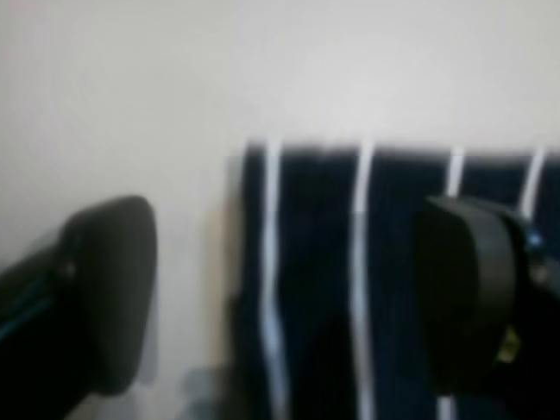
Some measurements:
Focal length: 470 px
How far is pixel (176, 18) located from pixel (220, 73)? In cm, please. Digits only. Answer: 1.6
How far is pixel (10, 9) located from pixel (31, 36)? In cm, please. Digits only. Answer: 0.7
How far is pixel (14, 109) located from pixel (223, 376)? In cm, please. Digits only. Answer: 8.1
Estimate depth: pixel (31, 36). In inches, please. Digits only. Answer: 4.3
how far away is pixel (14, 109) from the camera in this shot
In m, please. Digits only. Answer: 0.110
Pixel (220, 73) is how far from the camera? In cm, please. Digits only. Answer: 11.8
